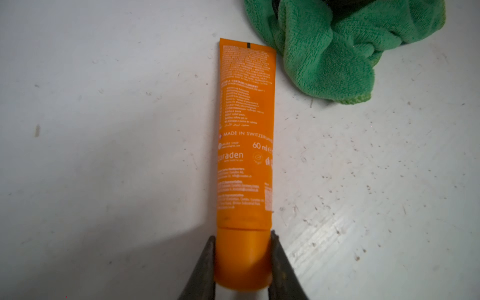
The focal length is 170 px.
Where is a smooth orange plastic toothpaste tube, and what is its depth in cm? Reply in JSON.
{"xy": [247, 60], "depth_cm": 12.1}
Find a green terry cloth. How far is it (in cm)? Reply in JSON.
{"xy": [330, 46], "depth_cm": 11.9}
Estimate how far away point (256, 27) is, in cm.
14.0
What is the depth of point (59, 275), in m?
0.087
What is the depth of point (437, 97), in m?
0.141
